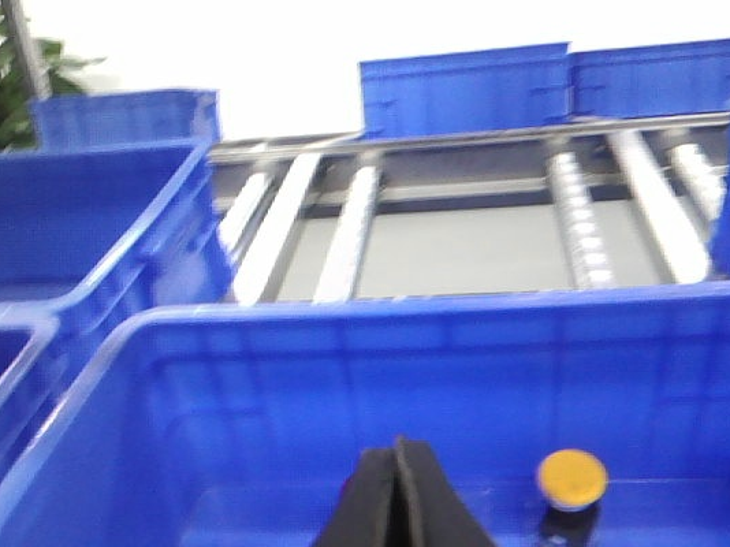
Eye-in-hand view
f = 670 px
Prompt: If you stretched a string from the yellow button at column 573, row 479 straight to the blue crate at column 506, row 88, how long would it be? A rough figure will do. Answer in a sentence.
Response: As the crow flies, the yellow button at column 573, row 479 to the blue crate at column 506, row 88 is 44 in.

Prompt: Estimate the camera's range to the yellow button. A rough figure will do. Tell me briefly.
Response: The yellow button is at a depth of 16 in.

Prompt: check: width of the yellow button < 0.89 in? (Y/N)
Response: N

Prompt: Let me know the depth of the blue crate at column 506, row 88. A rough figure will do. Answer in a sentence.
Response: Looking through the camera, the blue crate at column 506, row 88 is about 54 in away.

